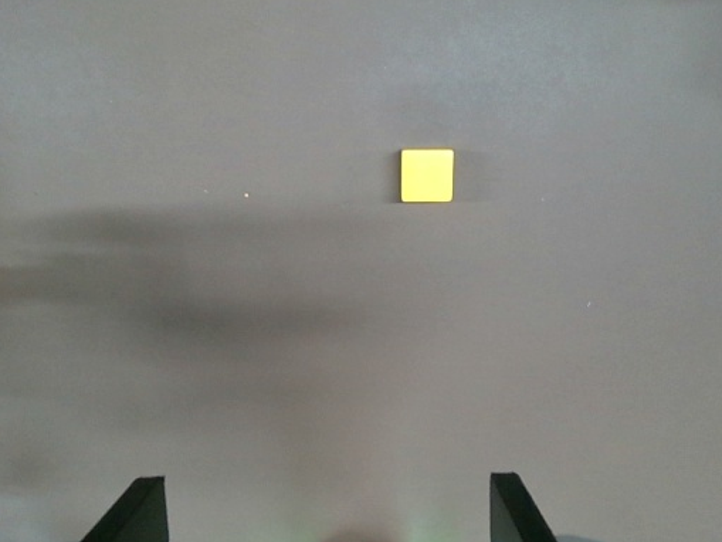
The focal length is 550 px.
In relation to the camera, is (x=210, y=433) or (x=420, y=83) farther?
(x=210, y=433)

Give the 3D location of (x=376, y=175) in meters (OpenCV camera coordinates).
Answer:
(0.016, -0.100, 0.579)

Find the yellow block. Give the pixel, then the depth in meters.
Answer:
[429, 176], 0.538 meters

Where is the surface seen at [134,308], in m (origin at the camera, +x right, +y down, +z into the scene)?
(-0.263, 0.044, 0.636)

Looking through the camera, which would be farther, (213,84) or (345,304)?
(345,304)

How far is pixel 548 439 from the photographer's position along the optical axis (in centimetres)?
64.4

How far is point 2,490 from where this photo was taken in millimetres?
718

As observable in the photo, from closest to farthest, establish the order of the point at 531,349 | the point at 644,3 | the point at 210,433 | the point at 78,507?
the point at 644,3 < the point at 531,349 < the point at 210,433 < the point at 78,507

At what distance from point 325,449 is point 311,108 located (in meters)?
0.398

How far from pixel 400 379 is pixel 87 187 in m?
0.410

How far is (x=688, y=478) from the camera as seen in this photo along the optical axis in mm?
645

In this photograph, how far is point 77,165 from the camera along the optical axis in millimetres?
597

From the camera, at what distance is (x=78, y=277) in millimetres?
631

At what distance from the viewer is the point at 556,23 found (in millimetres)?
530

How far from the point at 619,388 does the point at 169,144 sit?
1.864 feet

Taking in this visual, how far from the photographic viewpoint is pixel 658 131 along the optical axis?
54.8cm

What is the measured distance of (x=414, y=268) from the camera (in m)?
0.602

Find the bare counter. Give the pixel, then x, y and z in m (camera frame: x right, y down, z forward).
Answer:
[617,369], at (0.291, 0.112, 0.615)

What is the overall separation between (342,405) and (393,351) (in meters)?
0.093
